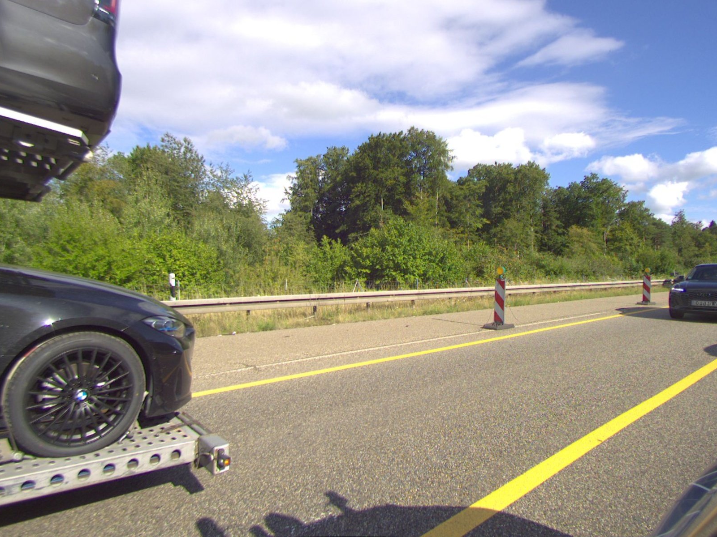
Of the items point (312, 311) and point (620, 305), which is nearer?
point (312, 311)

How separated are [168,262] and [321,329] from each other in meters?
9.60

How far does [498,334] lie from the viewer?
987 centimetres

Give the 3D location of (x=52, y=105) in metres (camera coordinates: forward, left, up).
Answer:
(2.38, 1.67, 0.86)

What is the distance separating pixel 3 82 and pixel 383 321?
33.3ft

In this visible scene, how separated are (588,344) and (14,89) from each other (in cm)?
916

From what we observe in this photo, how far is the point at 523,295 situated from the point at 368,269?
8885 mm

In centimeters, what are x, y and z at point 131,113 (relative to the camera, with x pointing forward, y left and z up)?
(254, 132, 86)

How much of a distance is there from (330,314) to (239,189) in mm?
44953

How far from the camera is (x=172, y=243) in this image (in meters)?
18.9

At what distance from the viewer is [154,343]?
816 centimetres

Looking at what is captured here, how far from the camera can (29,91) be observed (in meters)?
2.23

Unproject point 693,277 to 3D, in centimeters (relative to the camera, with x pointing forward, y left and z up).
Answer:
(1389, -1027, -26)

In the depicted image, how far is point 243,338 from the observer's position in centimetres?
884

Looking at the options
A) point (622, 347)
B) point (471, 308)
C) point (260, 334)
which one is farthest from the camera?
point (471, 308)

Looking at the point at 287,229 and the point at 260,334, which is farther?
the point at 287,229

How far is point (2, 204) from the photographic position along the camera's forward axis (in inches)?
789

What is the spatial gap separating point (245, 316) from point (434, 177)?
6869cm

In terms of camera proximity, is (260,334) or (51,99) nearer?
(51,99)

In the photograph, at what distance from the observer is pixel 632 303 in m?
18.0

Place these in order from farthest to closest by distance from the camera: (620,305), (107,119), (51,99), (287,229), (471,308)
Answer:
(287,229), (620,305), (471,308), (107,119), (51,99)

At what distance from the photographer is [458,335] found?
9522 millimetres

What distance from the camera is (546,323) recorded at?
38.6 ft
